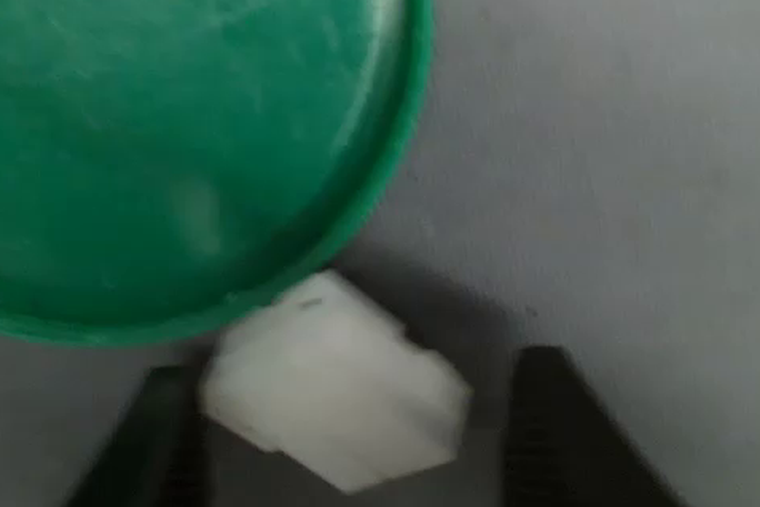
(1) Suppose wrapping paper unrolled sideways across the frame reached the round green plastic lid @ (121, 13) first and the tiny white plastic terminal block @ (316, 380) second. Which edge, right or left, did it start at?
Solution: left
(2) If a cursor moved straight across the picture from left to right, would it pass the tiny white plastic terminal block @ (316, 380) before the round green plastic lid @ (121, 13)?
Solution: no
